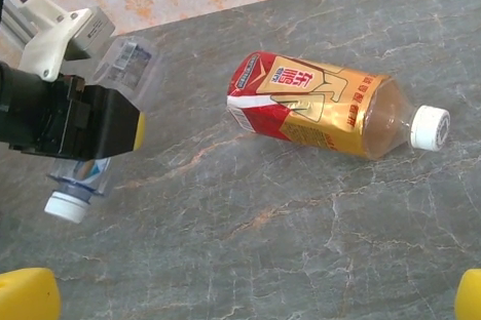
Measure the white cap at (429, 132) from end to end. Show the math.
True size ≈ 2.9 cm
Opposite edges: (426, 149), (434, 106)
Apparent size = √((434 − 426)² + (149 − 106)²) = 44 px
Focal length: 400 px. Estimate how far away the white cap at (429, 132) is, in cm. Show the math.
Distance from the camera = focal length × true size ÷ apparent size = 400 × 2.9 ÷ 44 = 26.4 cm
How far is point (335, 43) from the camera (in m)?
0.440
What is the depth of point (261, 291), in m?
0.289
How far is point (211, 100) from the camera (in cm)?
46.5
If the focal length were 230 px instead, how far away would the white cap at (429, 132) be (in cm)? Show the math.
Distance from the camera = focal length × true size ÷ apparent size = 230 × 2.9 ÷ 44 = 15.2 cm
